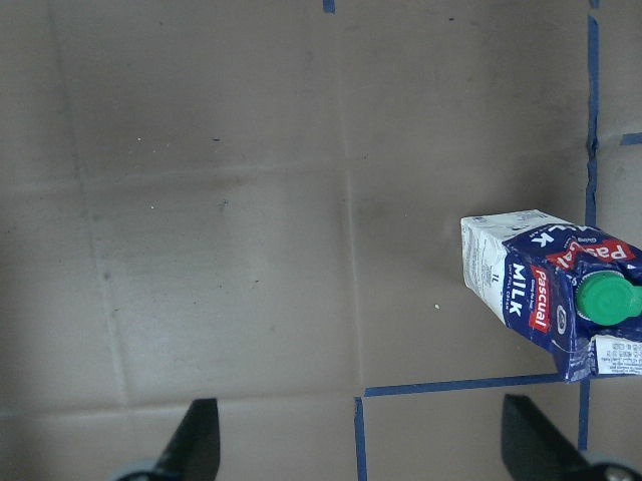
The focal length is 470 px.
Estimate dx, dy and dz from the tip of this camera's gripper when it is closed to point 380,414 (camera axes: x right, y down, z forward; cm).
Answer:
(5.0, 12.5, 33.2)

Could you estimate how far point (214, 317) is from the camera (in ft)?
1.55

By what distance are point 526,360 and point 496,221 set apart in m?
0.16

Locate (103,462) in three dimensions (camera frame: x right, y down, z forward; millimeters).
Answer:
(-237, 240, 504)

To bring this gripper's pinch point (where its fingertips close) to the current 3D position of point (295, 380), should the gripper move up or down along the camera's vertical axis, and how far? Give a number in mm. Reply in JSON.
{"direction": "down", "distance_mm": 86}

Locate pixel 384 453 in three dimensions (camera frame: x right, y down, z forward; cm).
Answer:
(6.7, 22.8, 50.2)

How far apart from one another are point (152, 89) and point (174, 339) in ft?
0.80

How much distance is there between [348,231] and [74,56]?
0.980ft

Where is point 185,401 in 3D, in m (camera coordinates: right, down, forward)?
(-0.144, 0.168, 0.490)

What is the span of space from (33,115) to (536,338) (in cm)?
46.9

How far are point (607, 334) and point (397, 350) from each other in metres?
0.23

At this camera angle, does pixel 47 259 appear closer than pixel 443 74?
No

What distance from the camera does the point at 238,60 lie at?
0.42 meters

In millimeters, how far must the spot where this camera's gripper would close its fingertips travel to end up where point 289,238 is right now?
305

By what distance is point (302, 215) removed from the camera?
45.1 centimetres

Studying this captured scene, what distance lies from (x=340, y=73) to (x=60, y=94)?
25.9 centimetres

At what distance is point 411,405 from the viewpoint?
49.0cm

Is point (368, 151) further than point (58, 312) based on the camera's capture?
No

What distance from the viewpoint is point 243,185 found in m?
0.45

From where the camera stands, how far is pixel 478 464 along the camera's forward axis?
50.4cm

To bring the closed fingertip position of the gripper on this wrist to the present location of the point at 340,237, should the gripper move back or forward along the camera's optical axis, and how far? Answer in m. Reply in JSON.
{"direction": "forward", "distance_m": 0.295}

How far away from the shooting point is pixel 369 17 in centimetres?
41.6

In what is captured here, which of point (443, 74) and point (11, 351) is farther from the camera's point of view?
point (11, 351)

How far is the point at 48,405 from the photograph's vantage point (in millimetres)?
491

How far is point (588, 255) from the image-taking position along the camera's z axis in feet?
0.93
